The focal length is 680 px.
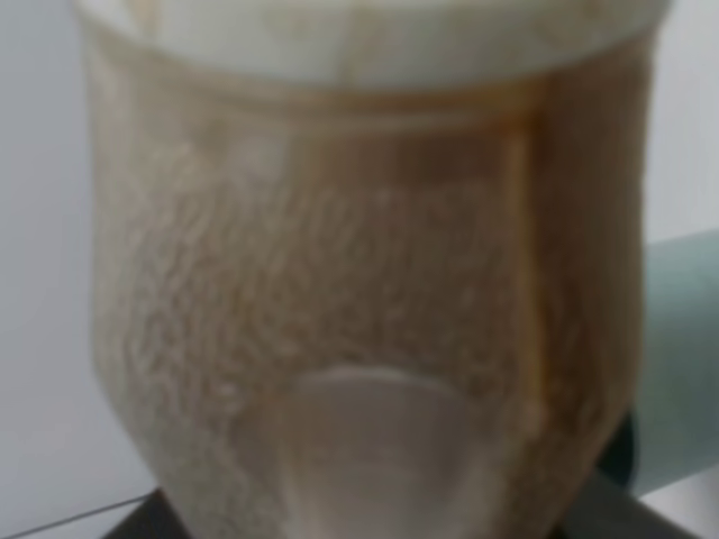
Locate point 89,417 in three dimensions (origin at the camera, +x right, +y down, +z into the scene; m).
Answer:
(-0.173, 0.098, 0.442)

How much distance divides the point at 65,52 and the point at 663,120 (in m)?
0.302

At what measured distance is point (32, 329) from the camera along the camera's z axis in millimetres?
425

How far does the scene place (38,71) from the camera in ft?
1.232

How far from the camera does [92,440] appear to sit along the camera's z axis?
0.447 metres

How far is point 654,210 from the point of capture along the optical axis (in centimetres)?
25.1

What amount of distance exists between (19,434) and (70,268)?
12.2cm

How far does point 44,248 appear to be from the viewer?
0.408 m

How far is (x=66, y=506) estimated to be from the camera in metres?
0.458

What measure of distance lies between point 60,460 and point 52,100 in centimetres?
23.1

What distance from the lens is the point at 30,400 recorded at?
44.0cm

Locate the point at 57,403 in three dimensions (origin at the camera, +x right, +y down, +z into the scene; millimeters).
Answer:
(-192, 88, 440)

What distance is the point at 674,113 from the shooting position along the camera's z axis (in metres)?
0.234

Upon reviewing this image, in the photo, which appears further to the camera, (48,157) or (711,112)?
(48,157)

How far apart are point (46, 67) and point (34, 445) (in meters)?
0.240

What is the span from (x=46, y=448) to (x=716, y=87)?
1.406 ft

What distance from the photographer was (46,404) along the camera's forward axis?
1.444 feet

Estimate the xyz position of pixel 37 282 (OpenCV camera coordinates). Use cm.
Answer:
(-19.3, 1.0, 41.5)

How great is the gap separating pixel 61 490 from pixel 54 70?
269 mm
